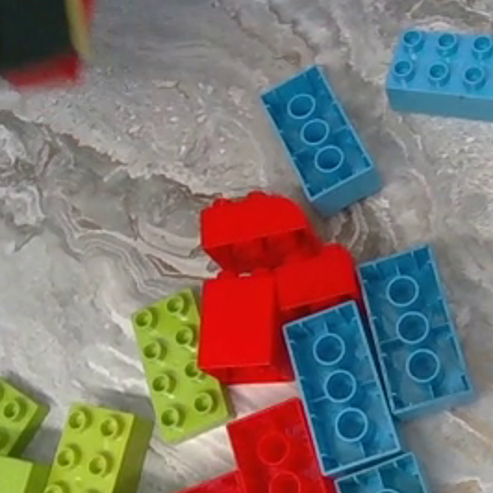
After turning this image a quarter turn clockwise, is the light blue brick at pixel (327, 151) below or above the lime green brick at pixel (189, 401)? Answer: below
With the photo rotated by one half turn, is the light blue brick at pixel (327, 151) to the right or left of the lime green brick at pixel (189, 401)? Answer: left
